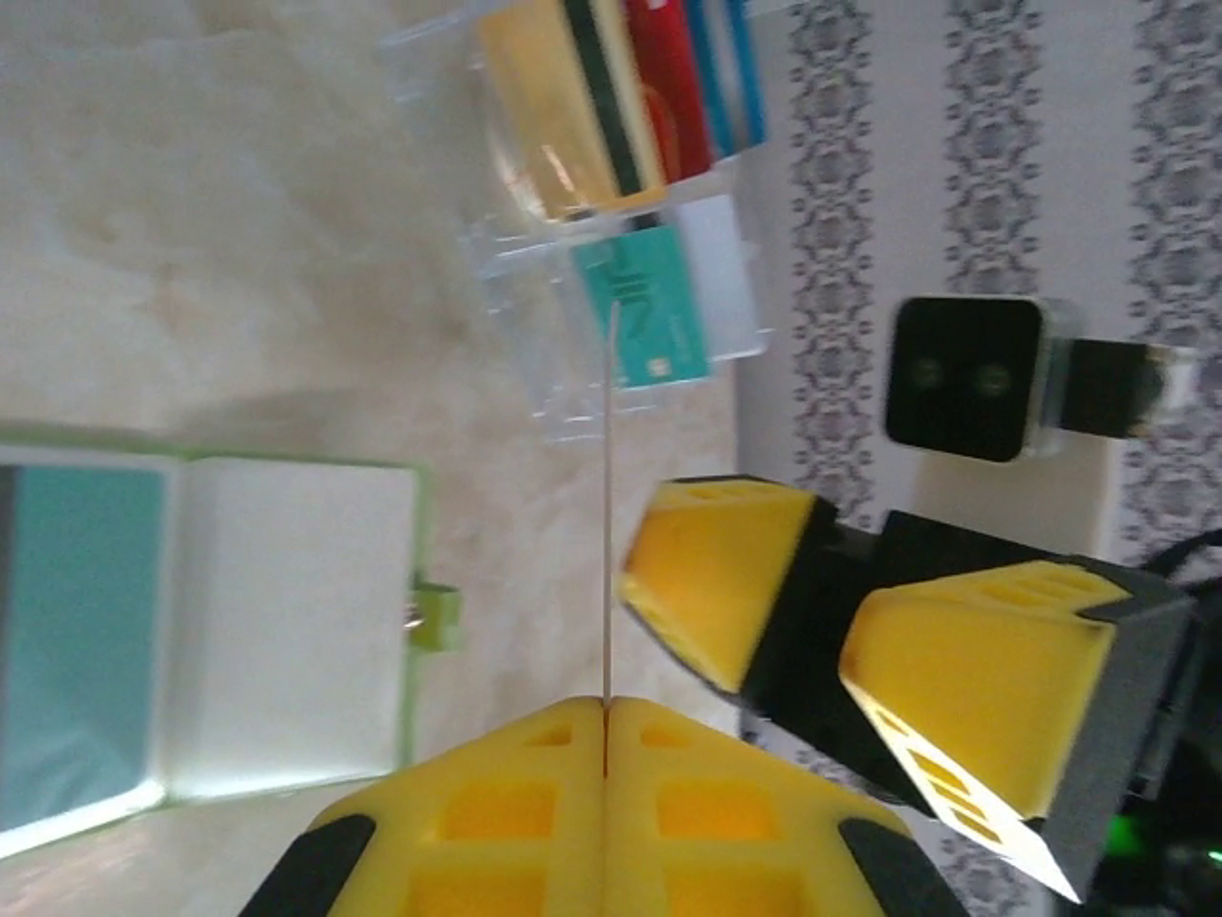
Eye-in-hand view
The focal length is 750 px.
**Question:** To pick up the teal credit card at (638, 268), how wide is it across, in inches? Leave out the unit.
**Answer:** 2.0

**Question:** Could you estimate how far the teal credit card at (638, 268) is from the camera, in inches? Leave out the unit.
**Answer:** 14.3

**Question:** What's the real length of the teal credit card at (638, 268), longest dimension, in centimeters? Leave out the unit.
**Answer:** 8.1

